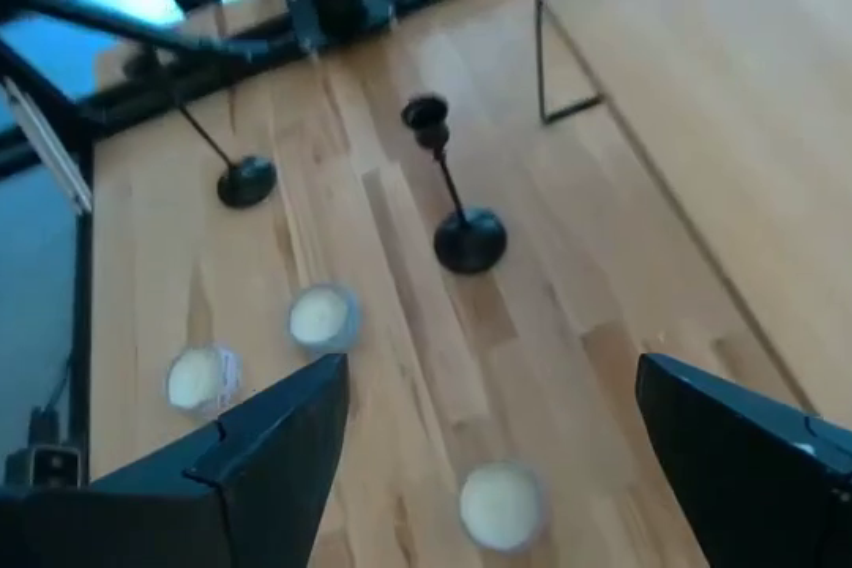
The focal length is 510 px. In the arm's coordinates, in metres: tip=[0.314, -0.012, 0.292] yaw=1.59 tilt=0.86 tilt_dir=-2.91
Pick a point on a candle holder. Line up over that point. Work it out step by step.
Candle holder: pixel (470, 235)
Where the gripper would land: (567, 497)
Gap right in the image ≈ -0.066 m
Gap up in the image ≈ 0.220 m
Image right, in the arm's axes = (cos(yaw), sin(yaw)) = (cos(1.59), sin(1.59)) = (-0.019, 1.000)
Image up, in the arm's axes = (-sin(yaw), cos(yaw)) = (-1.000, -0.019)
Move = gap right * image right + gap up * image up = -0.066 * (-0.019, 1.000) + 0.220 * (-1.000, -0.019) = (-0.219, -0.070) m
New position = tip + move = (0.314, -0.012) + (-0.219, -0.070) = (0.095, -0.082) m
Length of the move = sqrt((-0.219)^2 + (-0.070)^2) = 0.230 m
Lined up before the move (within 0.02 m)? 0.230 >= 0.02, so no
